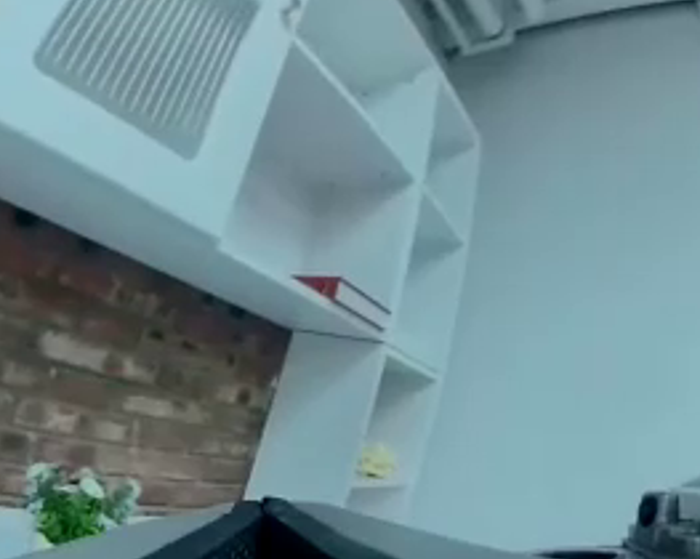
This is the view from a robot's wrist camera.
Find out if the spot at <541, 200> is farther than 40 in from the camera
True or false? True.
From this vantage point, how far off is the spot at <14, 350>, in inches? Approximately 17.9 in.
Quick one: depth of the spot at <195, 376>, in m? Approximately 0.732 m.
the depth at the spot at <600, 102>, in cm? Approximately 128.9 cm.
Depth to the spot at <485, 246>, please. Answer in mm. Approximately 1322 mm.
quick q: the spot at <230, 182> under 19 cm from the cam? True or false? False.
